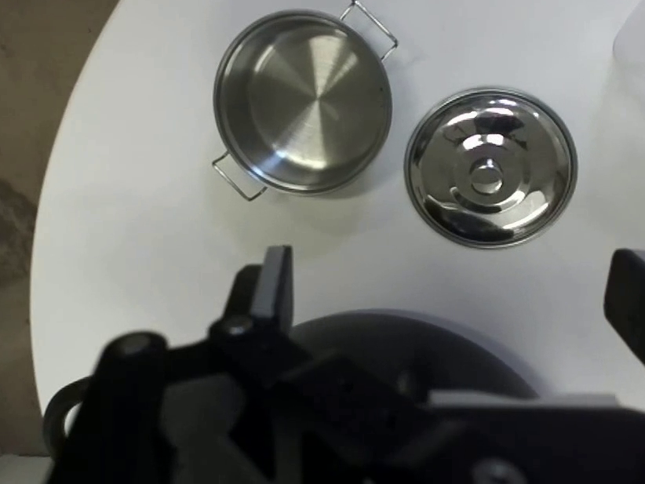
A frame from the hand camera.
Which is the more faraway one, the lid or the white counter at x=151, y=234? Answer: the white counter
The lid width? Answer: about 9.5 cm
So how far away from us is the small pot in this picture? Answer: about 34.6 cm
